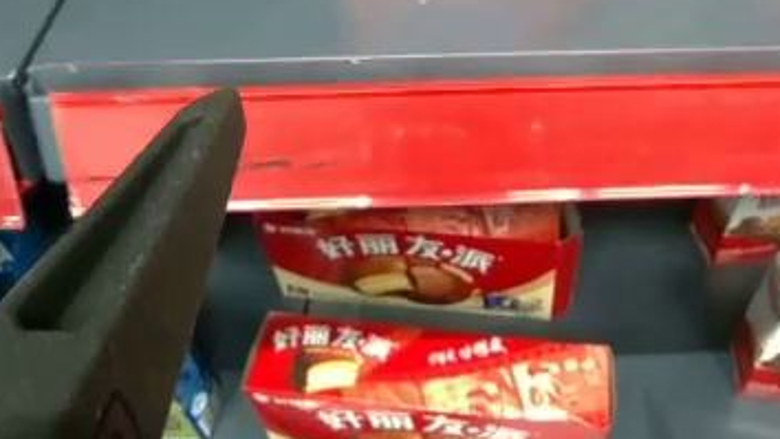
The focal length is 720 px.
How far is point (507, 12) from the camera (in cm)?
24.6
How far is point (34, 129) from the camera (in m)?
0.232
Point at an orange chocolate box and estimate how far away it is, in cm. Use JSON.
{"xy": [402, 398], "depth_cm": 47.7}
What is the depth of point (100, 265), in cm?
8.4
